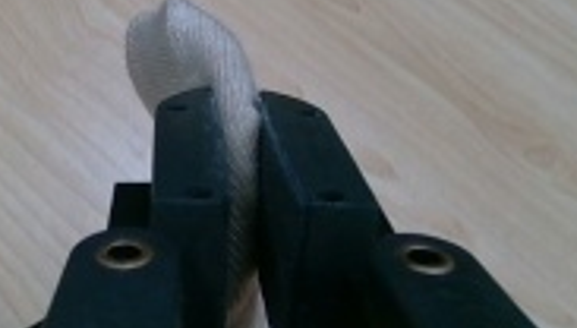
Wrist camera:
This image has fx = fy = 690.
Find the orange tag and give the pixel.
not in the image
For this image, is the sock less than 2 in away from the camera?
no
